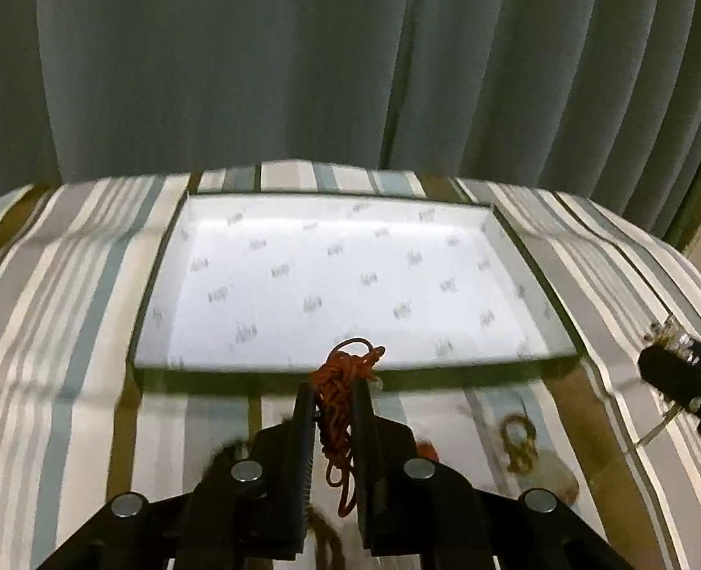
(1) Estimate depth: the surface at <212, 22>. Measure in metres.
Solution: 0.512 m
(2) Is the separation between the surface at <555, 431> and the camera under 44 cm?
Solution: yep
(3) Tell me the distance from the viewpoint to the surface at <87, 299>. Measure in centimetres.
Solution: 28.0 cm
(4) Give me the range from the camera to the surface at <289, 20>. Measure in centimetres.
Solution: 53.7 cm
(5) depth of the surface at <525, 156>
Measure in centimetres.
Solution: 84.1 cm
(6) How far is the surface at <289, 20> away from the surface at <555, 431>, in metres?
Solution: 0.666 m
